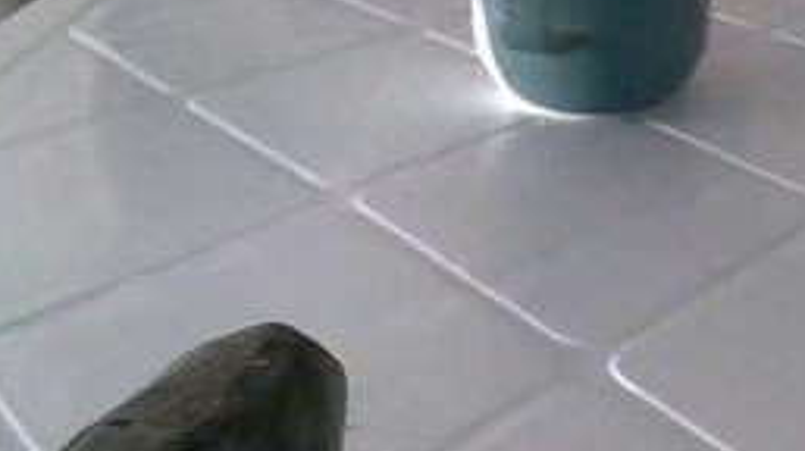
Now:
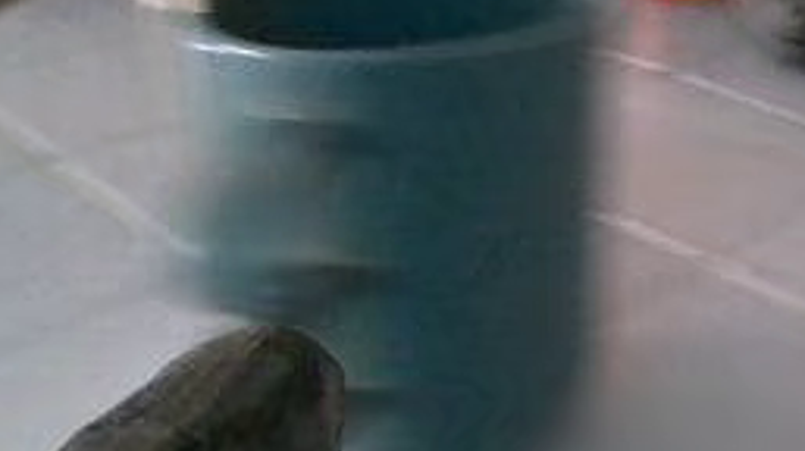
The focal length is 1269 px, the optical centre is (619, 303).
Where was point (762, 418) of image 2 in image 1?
out of view
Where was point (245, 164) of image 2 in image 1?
out of view
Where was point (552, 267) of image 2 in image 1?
out of view
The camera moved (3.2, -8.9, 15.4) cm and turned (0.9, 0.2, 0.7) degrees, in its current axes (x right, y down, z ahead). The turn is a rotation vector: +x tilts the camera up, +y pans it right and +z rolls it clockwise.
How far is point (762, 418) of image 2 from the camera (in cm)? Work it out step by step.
Same point in image 1: out of view, so can't triangulate
Depth ≈ 27.9 cm
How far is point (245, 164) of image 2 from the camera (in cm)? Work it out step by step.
Same point in image 1: out of view, so can't triangulate
Depth ≈ 21.4 cm
